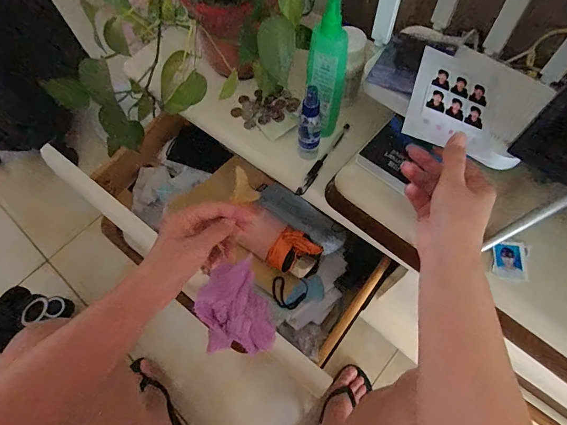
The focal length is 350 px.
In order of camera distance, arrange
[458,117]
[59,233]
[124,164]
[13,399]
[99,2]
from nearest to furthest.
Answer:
1. [13,399]
2. [458,117]
3. [99,2]
4. [124,164]
5. [59,233]

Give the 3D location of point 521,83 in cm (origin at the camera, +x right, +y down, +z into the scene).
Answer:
(28.8, -15.5, 42.5)

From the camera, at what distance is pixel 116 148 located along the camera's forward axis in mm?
670

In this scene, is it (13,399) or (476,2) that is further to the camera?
(476,2)

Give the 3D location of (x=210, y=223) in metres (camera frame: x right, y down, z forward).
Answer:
(-0.080, 0.012, 0.382)

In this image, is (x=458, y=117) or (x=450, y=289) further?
(x=458, y=117)

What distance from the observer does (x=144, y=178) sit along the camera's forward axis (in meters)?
0.718

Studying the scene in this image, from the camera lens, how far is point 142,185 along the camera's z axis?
2.348 ft

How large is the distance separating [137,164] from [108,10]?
32.3cm

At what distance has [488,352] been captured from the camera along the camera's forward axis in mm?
286

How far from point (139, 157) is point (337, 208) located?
45.8cm

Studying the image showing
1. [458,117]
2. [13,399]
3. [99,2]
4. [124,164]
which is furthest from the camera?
[124,164]

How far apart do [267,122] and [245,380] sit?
59.9cm

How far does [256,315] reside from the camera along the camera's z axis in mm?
470

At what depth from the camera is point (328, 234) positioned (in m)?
0.606

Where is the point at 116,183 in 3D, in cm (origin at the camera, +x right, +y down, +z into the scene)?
(-33.7, -5.9, 70.8)

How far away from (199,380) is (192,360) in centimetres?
4.7

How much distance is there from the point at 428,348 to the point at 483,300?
0.065m

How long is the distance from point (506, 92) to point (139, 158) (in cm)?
63.9

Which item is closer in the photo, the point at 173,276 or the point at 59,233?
the point at 173,276

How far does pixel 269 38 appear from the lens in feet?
1.622

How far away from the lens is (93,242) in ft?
3.126

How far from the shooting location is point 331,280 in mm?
607
